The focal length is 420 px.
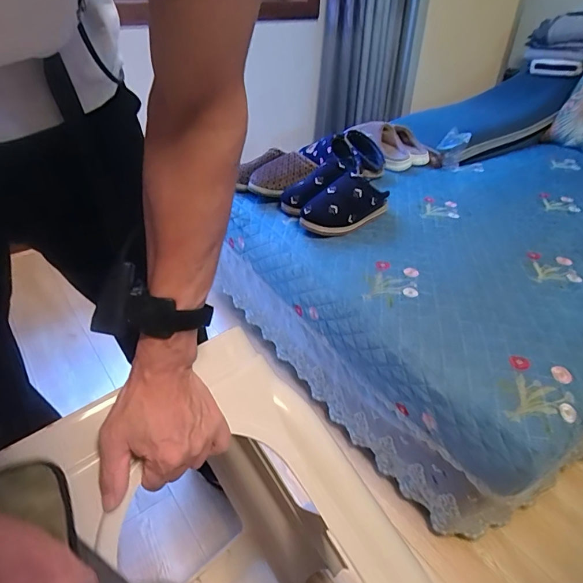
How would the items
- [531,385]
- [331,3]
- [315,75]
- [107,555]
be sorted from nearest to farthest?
[107,555] < [531,385] < [331,3] < [315,75]

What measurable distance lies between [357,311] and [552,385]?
1.118 feet

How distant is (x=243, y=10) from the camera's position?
27.6 centimetres

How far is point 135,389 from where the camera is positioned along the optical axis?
0.379m

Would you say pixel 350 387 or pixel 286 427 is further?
pixel 350 387

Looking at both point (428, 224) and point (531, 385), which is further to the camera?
point (428, 224)

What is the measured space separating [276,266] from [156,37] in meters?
0.736

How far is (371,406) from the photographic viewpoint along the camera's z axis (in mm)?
893

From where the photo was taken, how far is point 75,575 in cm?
31.8

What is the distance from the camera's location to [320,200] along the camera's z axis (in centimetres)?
100.0

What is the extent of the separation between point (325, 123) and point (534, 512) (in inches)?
75.43

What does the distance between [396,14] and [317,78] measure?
47.1 cm

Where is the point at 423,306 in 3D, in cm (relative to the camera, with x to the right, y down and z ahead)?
(25.1, 2.9, 80.2)

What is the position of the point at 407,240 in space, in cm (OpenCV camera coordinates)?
(27.3, -11.9, 99.1)

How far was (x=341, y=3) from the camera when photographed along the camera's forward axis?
6.301ft

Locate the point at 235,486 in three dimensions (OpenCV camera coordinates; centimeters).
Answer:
(-9.8, 34.4, 74.3)

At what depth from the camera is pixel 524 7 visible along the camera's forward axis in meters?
2.052

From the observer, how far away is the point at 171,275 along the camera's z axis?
361 millimetres

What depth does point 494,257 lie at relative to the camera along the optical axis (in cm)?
96.6

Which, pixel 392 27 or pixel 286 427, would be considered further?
pixel 392 27

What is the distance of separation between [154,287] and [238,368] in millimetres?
153

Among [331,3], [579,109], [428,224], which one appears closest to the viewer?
[428,224]

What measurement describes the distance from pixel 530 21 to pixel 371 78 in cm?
78.4
